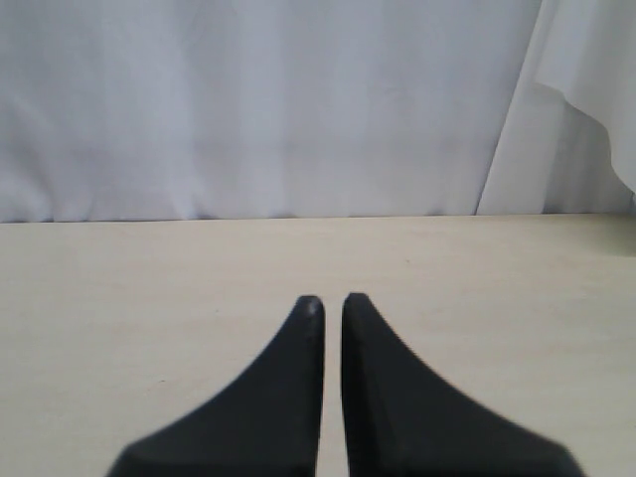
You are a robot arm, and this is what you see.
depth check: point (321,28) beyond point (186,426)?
Yes.

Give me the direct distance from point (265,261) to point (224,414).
54.0cm.

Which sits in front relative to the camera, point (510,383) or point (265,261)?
Point (510,383).

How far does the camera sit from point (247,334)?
47.0cm.

